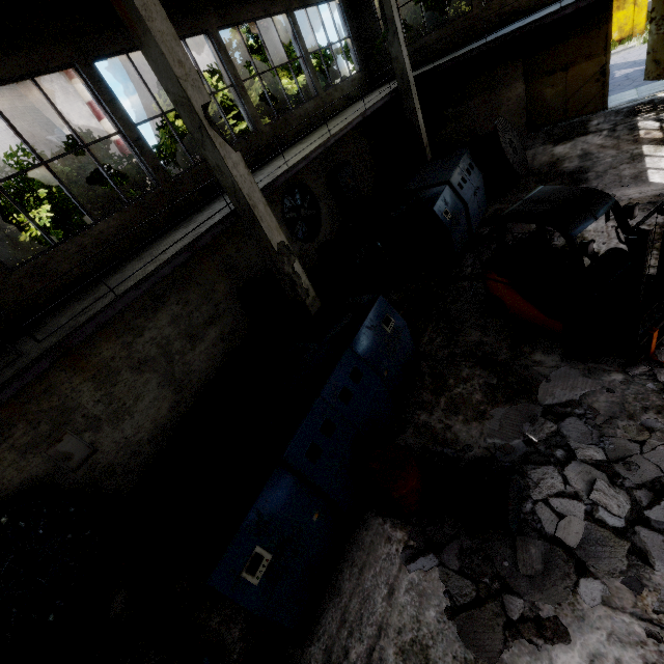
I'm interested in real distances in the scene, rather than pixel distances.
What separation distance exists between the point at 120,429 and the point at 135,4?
26.0ft

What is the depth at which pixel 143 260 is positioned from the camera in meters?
6.77

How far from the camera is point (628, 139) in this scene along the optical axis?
1072 cm

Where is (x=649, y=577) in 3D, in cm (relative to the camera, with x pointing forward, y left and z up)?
(354, -339, -262)

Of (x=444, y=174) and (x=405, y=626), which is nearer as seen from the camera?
(x=405, y=626)

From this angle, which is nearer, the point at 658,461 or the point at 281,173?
the point at 658,461

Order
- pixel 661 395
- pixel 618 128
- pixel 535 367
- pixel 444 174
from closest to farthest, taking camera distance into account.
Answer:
pixel 661 395, pixel 535 367, pixel 444 174, pixel 618 128

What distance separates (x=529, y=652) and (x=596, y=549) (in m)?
1.35

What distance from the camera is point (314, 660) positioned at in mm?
4160

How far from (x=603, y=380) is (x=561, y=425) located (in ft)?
3.61

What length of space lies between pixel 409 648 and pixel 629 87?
2237 centimetres

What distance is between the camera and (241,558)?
3.89 metres

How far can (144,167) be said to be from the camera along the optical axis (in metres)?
8.04

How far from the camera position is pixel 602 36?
12000 mm

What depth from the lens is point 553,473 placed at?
4367mm

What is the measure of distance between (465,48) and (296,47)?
6517 mm

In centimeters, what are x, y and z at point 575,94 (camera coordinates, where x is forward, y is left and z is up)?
(1334, -978, 953)

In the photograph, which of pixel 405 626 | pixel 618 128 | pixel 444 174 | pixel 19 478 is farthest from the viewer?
pixel 618 128

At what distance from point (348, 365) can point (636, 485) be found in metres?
4.01

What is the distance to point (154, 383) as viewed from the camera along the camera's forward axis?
827 cm

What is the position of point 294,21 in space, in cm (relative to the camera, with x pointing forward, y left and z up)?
(1178, 134, 1103)

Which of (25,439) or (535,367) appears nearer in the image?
(535,367)

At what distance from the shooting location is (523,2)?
39.7 feet
